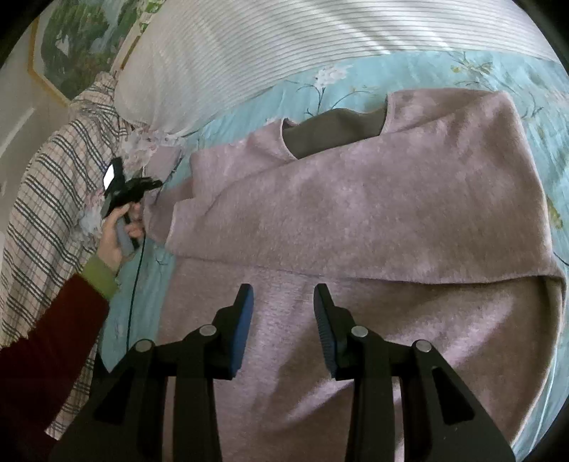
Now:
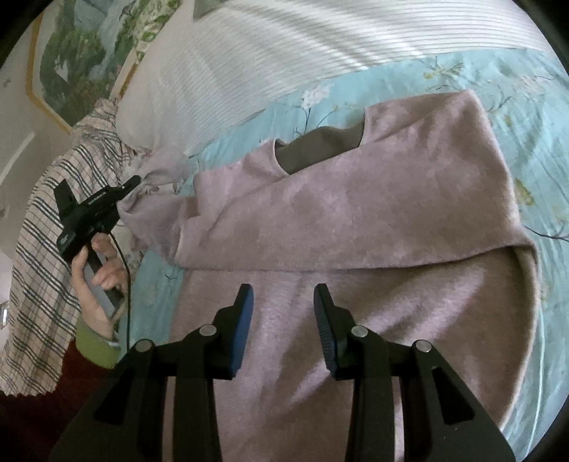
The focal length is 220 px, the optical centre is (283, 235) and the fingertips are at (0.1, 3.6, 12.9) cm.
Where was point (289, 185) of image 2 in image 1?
[297, 171]
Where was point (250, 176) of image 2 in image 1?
[253, 157]
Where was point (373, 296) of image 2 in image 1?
[389, 313]
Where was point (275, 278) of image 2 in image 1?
[276, 278]
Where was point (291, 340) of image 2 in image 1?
[290, 351]
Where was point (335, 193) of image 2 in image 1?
[350, 185]
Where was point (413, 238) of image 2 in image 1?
[439, 250]
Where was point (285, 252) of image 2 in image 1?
[289, 250]
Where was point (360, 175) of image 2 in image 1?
[379, 168]
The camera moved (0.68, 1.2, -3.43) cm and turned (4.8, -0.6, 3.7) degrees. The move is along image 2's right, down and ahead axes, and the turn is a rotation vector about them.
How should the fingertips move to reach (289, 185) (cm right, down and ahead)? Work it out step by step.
In image 1: (297, 171)
Lens distortion: small
Without the rotation = (297, 171) rotated by (-4.8, 0.6, -3.7) degrees = (296, 190)
Parallax in x = 296 - 289 = 7 px, too small to triangulate
Depth by eye ~ 28.7 cm
Right of the camera = (x - centre x) * depth / focal length = (289 - 283) * 28.7 / 220 = 0.8 cm
Down from the camera = (y - centre y) * depth / focal length = (185 - 235) * 28.7 / 220 = -6.5 cm
From the fingertips = (right, down, depth) - fingertips = (0.8, -6.5, 28.7) - (0.1, 3.6, 12.9) = (0.7, -10.1, 15.8) cm
Between the fingers? no
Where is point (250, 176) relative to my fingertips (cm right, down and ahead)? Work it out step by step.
In image 1: (253, 157)
Lens distortion: small
Without the rotation = (253, 157) rotated by (-4.8, 0.6, -3.7) degrees = (252, 179)
Parallax in y = 179 - 176 = 3 px, too small to triangulate
Depth by eye ~ 35.6 cm
Right of the camera ~ -5.4 cm
Down from the camera ~ -9.8 cm
From the fingertips = (right, down, depth) - fingertips = (-5.4, -9.8, 35.6) - (0.1, 3.6, 12.9) = (-5.5, -13.4, 22.7) cm
Between the fingers? no
